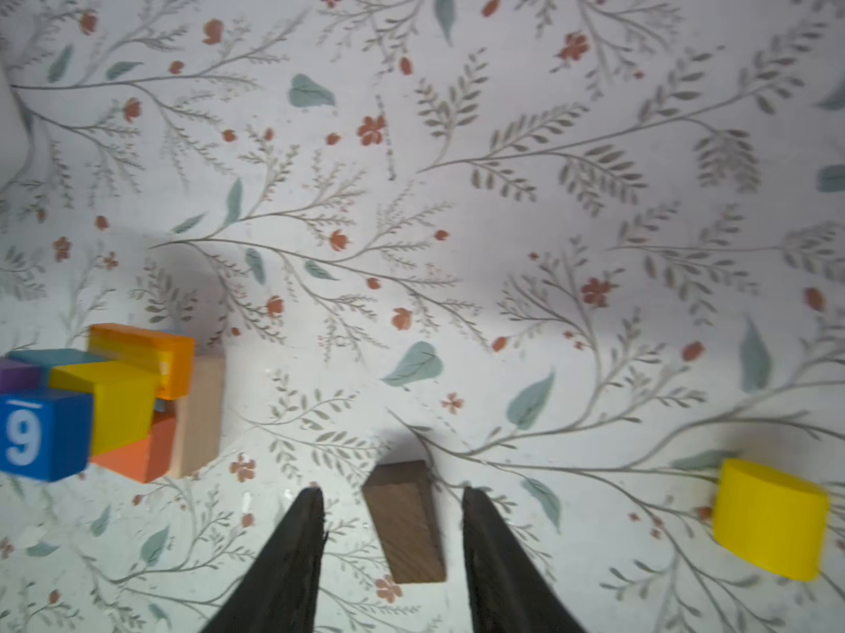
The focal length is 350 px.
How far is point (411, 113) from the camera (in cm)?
19.4
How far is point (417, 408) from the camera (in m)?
0.191
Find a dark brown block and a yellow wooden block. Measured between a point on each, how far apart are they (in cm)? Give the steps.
Dark brown block: at (397, 486), depth ≈ 16.7 cm
Yellow wooden block: at (158, 352), depth ≈ 17.7 cm
Gap in the image plane ≈ 13.3 cm
Depth gap = 17.7 − 16.7 = 1.0 cm
Straight-line distance = √(gap in the image plane² + depth gap²) = √(13.3² + 1.0²) = 13.3 cm
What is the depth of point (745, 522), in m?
0.140
